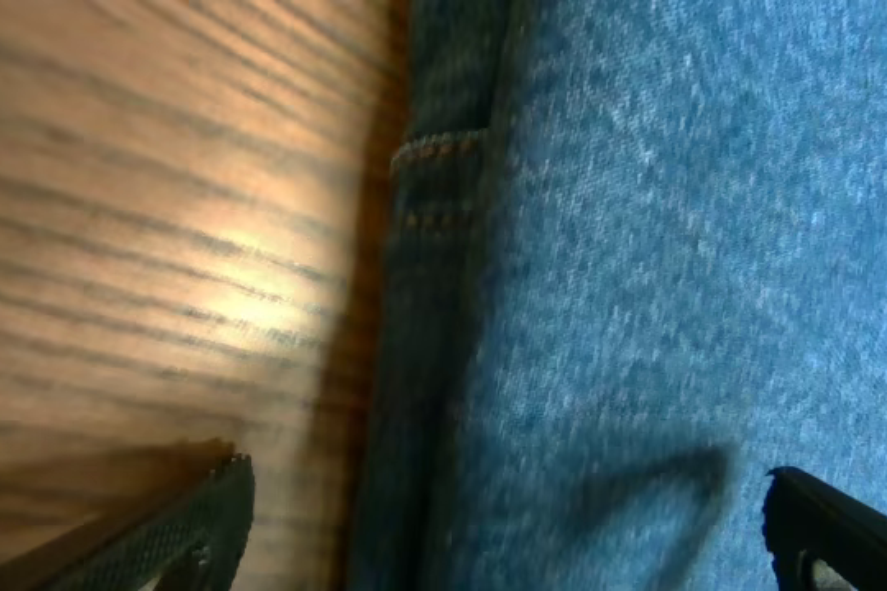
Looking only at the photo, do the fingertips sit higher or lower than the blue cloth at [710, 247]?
lower
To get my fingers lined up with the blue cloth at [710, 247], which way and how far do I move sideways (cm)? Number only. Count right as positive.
+3.3
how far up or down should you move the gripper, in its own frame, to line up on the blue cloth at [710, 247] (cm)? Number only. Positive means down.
-4.2
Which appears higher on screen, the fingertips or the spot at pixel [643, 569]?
the fingertips
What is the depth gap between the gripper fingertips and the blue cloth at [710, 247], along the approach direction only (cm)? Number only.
0.9
